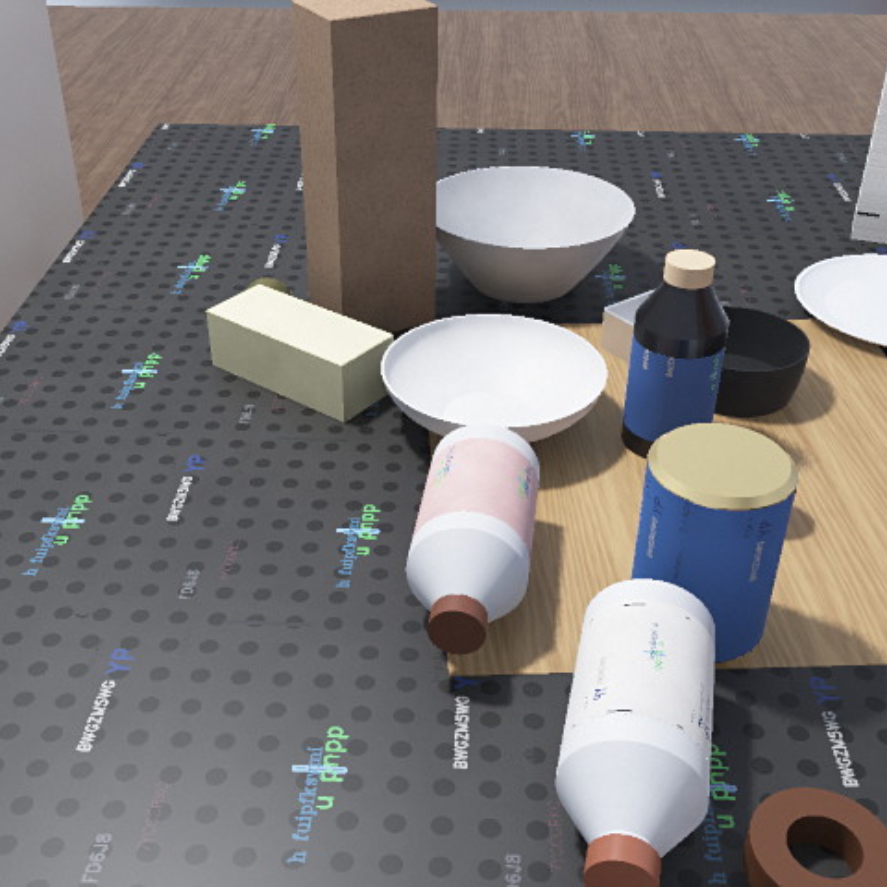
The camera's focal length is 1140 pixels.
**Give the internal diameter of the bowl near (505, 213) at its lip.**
0.177 m

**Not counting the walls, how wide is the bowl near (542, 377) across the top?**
0.151 m

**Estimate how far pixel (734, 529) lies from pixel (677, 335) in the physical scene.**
0.193 m

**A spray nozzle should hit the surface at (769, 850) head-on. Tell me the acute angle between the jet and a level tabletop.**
90 deg

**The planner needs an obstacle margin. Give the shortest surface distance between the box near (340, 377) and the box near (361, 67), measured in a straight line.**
0.029 m

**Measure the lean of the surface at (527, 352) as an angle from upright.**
46 deg

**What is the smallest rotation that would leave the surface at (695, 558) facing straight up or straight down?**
90 deg

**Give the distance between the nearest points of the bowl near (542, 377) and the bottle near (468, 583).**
0.032 m

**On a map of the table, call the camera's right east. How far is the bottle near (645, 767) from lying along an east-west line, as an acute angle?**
77 deg

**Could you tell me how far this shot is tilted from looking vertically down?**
56 deg

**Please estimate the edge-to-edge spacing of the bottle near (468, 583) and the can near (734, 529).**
0.055 m

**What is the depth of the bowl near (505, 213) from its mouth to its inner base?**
0.062 m

